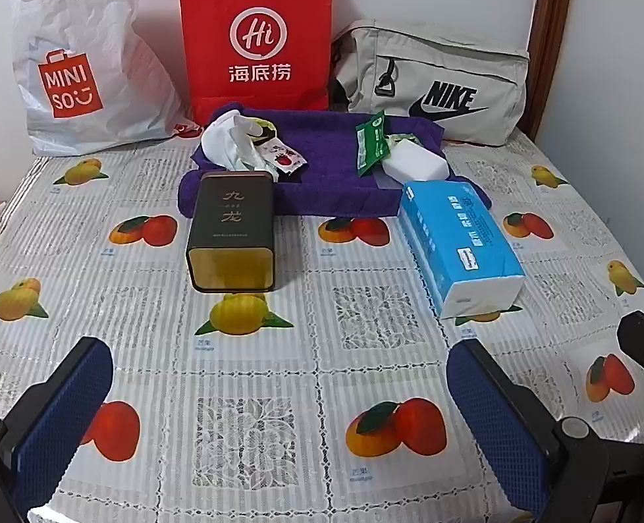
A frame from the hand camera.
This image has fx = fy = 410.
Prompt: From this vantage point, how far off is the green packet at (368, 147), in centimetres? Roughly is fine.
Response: Close to 57 centimetres.

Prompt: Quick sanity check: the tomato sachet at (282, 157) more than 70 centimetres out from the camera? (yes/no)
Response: no

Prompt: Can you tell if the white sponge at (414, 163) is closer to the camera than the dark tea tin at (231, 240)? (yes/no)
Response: no

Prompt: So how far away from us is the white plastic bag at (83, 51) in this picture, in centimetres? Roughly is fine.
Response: It's about 41 centimetres away.

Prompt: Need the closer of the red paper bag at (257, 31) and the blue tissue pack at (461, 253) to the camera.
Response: The blue tissue pack is nearer.

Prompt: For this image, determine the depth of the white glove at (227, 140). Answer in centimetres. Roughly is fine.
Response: The white glove at (227, 140) sits about 48 centimetres away.

